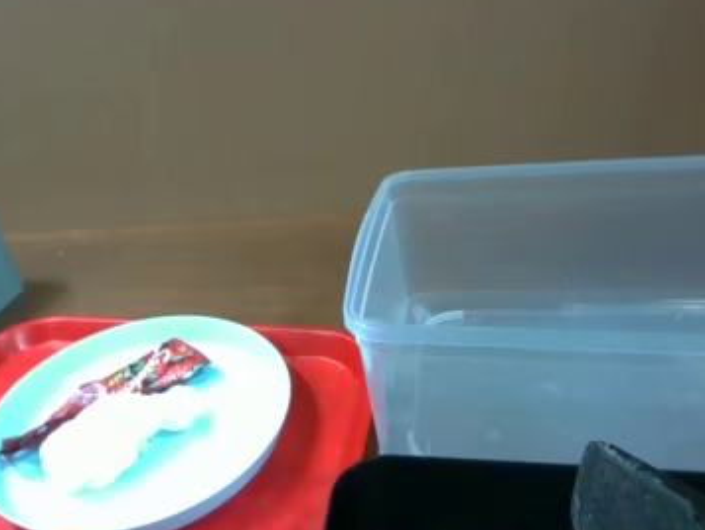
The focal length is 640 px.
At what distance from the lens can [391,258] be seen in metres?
0.39

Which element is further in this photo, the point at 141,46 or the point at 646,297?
the point at 141,46

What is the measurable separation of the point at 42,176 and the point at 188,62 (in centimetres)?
21.7

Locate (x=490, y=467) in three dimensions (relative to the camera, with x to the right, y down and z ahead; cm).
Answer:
(5.8, 8.7, 28.9)

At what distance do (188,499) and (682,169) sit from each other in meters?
0.33

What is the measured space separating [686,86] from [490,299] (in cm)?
26.9

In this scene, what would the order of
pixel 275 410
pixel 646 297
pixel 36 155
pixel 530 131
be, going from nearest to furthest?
1. pixel 275 410
2. pixel 646 297
3. pixel 530 131
4. pixel 36 155

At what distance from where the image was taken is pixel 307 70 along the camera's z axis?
0.58 m

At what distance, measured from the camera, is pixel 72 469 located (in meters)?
0.34

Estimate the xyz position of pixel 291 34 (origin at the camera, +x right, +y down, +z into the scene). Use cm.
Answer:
(-5.6, -20.6, 56.3)

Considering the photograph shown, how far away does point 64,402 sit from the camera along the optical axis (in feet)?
1.30

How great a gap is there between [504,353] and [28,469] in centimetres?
26.9

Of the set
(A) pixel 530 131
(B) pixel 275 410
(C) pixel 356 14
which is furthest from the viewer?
(A) pixel 530 131

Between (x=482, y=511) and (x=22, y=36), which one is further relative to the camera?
(x=22, y=36)

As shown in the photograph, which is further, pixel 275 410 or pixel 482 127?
pixel 482 127

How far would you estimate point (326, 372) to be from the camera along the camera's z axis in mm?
418

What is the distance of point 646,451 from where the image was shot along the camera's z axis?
0.29 meters

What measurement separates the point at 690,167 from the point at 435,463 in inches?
9.36

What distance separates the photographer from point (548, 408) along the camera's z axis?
0.28 m

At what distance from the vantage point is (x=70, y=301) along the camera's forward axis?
1.752ft

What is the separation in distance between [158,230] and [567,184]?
40.7 cm

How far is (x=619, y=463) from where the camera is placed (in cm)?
9.1

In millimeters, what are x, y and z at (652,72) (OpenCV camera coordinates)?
(245, -160, 558)
